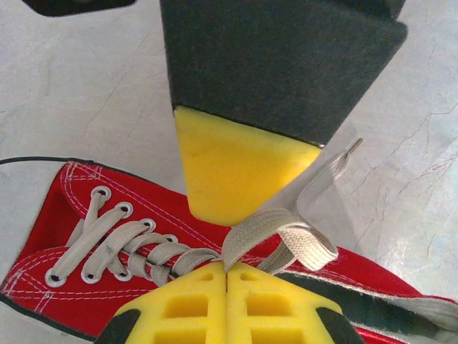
The red shoe located at (x=70, y=277) is positioned to the gripper's left.
The estimated depth of the red shoe located at (x=70, y=277) from the camera is 13.6 cm.
